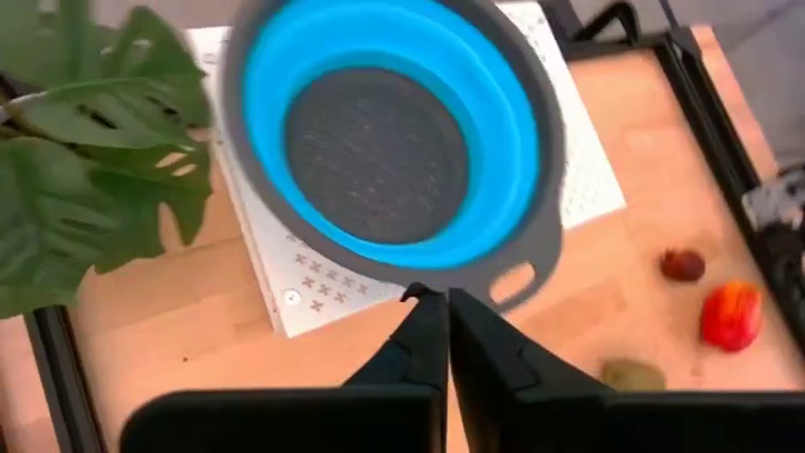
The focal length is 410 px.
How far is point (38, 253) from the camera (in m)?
0.19
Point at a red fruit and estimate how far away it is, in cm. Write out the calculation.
Location: (731, 312)
Edges: (731, 282), (731, 351)
Apparent size = 351 - 282 = 69 px
Physical size ≈ 9.4 cm
Distance = focal length * physical size / apparent size = 410 * 9.4 / 69 = 55.9 cm
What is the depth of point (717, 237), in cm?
62.1
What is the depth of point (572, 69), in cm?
59.7
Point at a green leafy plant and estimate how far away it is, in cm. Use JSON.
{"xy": [105, 159], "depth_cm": 19.0}
